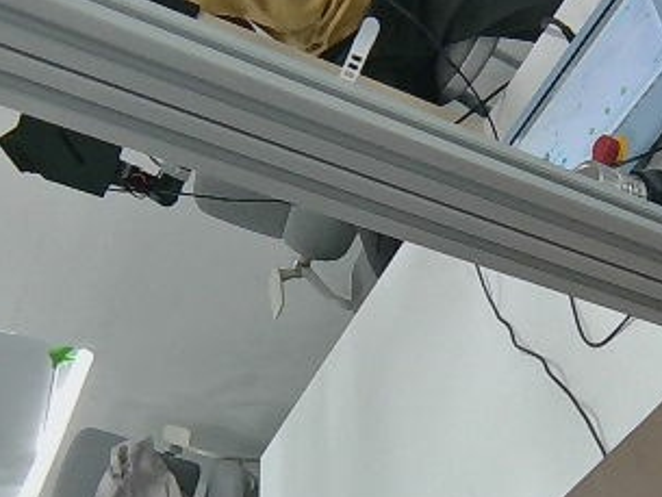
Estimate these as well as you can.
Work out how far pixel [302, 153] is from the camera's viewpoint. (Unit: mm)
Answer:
488mm
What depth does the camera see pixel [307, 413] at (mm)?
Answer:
1697mm
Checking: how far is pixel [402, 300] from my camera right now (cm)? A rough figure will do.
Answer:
145cm
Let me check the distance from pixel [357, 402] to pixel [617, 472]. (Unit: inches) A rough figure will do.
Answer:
32in
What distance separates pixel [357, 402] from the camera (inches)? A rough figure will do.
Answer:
59in
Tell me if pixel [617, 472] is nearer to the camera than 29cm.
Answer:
No
